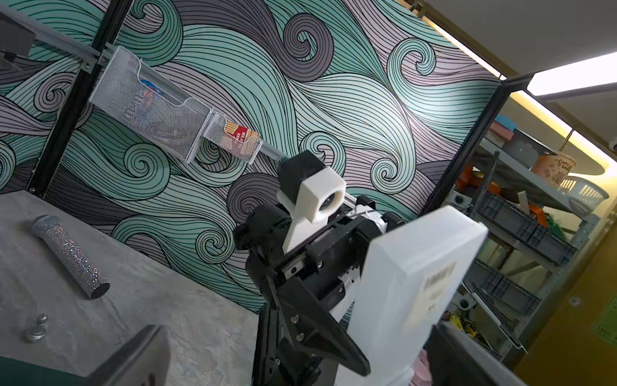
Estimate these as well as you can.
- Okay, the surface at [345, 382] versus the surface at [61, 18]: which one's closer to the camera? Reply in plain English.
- Measured from the camera, the closer of the surface at [345, 382] and the surface at [61, 18] is the surface at [345, 382].
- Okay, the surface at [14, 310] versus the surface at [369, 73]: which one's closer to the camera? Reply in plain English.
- Measured from the camera, the closer of the surface at [14, 310] and the surface at [369, 73] is the surface at [14, 310].
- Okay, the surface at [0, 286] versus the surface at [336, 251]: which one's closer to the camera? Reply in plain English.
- Measured from the camera, the closer of the surface at [0, 286] and the surface at [336, 251] is the surface at [336, 251].
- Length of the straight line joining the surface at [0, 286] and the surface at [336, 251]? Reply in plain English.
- The distance separating the surface at [0, 286] and the surface at [336, 251] is roughly 600 mm.
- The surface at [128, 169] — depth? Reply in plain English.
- In camera coordinates, the surface at [128, 169] has a depth of 772 mm.
